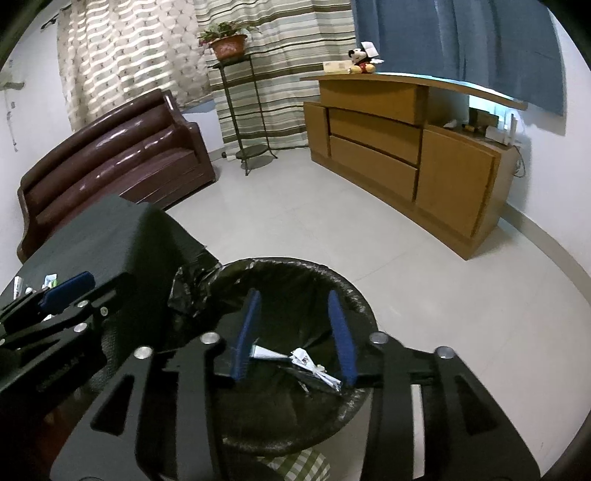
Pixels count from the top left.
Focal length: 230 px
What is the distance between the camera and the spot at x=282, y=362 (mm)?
285 mm
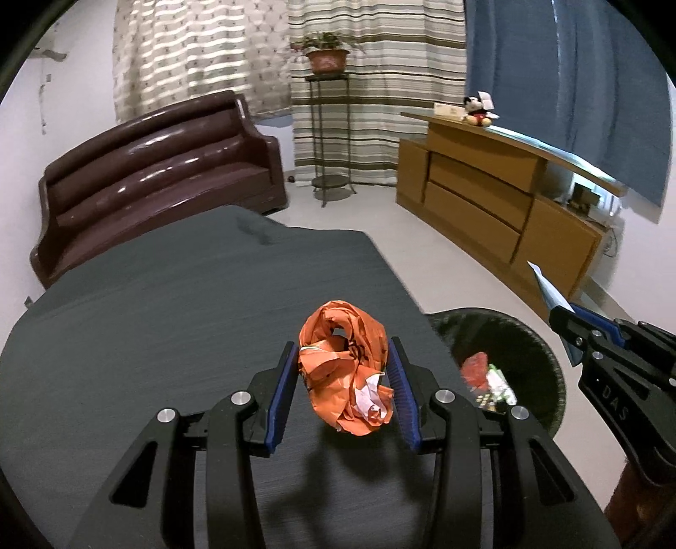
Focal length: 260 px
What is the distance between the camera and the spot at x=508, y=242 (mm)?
979 mm
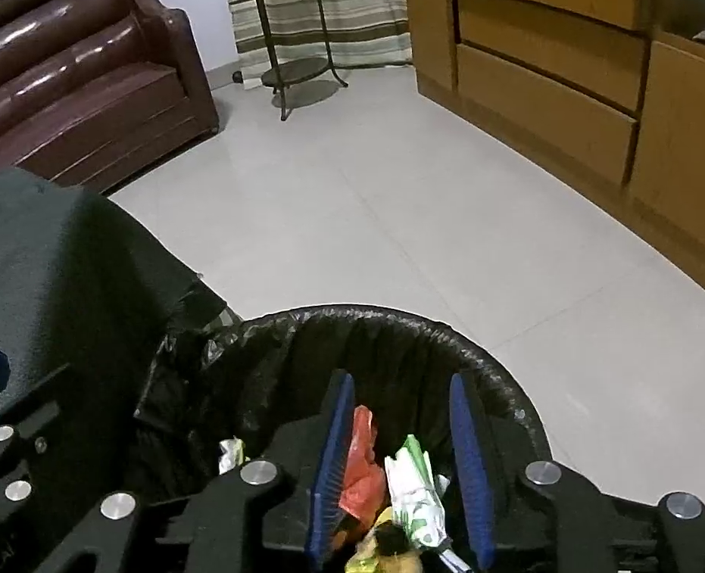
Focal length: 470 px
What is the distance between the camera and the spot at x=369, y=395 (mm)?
311 mm
